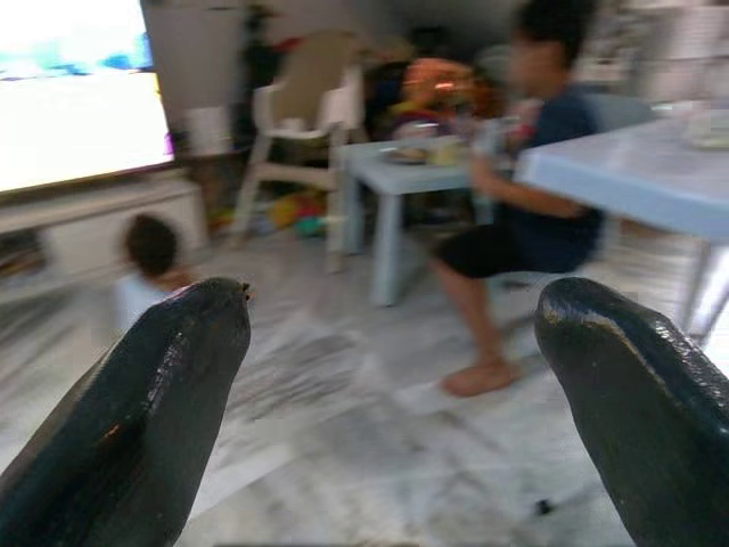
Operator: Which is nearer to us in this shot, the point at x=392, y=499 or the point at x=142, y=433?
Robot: point at x=142, y=433
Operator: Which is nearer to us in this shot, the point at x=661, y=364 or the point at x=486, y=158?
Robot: point at x=661, y=364
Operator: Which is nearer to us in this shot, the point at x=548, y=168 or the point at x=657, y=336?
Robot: point at x=657, y=336
